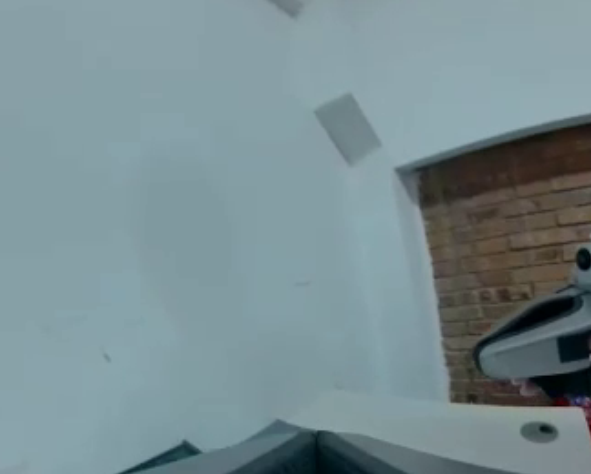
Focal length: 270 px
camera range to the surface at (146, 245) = 18.1 inches
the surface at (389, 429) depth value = 17.6 inches
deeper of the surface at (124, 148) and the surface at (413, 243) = the surface at (413, 243)
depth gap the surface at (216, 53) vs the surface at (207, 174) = 3.9 inches
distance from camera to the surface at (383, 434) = 17.0 inches
